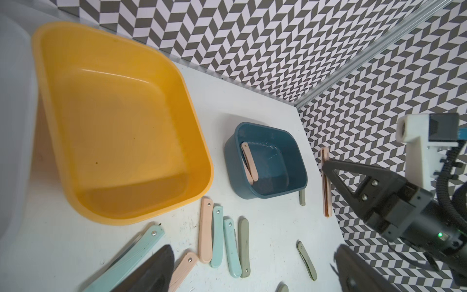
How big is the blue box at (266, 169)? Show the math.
Actual size: about 18.5 cm
Endpoints: (256, 124), (272, 196)
Apparent size = sqrt((272 - 256)^2 + (196 - 124)^2) = 74 px
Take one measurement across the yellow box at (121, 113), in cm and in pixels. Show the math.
Actual size: about 24.3 cm
Endpoints: (101, 30), (148, 218)
Apparent size = sqrt((148 - 101)^2 + (218 - 30)^2) = 194 px
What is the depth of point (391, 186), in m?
0.191
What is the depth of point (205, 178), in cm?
26.8
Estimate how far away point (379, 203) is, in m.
0.198
